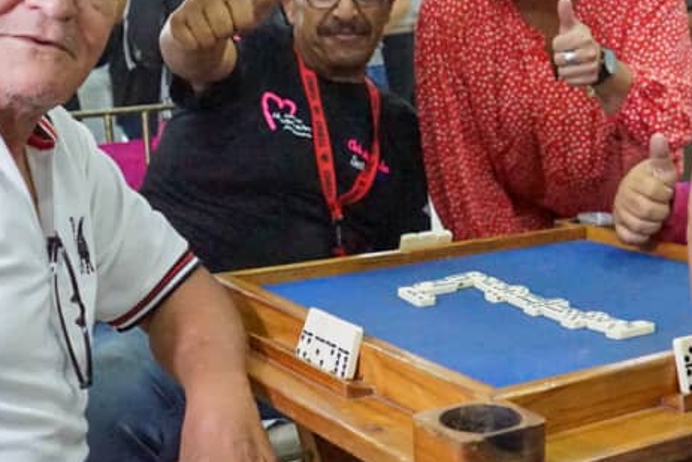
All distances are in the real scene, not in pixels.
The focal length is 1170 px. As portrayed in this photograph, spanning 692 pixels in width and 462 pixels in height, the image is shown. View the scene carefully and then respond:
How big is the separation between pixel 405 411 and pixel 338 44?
1176 mm

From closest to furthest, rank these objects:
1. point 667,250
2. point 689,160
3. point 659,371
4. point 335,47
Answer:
point 659,371, point 667,250, point 335,47, point 689,160

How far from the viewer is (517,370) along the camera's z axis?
1.45m

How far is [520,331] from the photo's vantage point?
64.7 inches

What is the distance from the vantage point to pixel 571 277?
1.96 m

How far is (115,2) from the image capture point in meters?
1.53

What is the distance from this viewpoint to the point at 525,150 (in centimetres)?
259

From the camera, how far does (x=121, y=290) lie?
1.77m

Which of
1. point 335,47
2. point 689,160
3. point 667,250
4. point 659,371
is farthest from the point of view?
point 689,160

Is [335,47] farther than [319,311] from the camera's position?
Yes

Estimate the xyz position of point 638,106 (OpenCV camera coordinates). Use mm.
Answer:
(608, -255, 2375)

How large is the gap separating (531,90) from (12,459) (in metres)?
1.49

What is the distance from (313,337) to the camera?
63.6 inches

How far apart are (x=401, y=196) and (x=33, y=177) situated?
1131 mm

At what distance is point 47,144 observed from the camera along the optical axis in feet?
5.22

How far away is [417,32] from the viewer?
2672 millimetres

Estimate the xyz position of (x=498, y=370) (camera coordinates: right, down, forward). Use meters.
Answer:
(0.19, 0.17, 1.46)

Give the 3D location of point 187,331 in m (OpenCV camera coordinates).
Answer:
(-0.23, 0.14, 1.76)

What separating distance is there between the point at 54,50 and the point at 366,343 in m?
0.53

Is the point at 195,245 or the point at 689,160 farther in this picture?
the point at 689,160

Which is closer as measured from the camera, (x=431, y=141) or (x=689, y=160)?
(x=431, y=141)

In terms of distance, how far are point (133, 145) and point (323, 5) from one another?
2.91 ft

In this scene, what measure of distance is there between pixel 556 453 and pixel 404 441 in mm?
182
